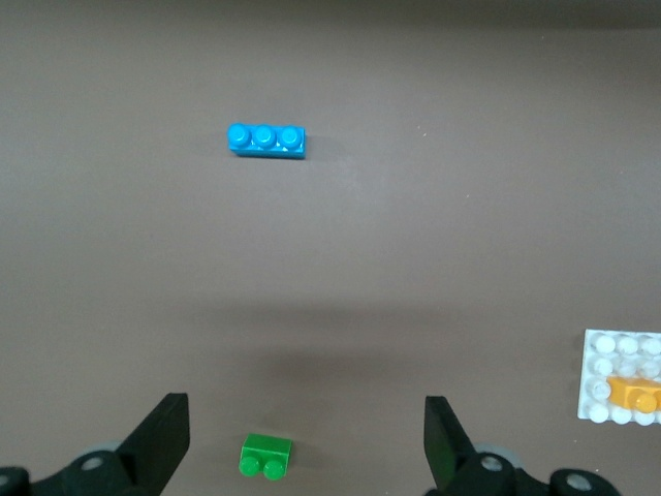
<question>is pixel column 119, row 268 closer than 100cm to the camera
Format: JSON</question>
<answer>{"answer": true}</answer>
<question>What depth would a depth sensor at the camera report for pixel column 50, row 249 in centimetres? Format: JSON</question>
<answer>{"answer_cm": 54.1}</answer>
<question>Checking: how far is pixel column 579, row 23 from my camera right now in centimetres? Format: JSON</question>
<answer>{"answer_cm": 52.7}</answer>
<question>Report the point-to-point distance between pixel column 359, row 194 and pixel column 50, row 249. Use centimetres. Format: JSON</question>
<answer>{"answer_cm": 42.9}</answer>
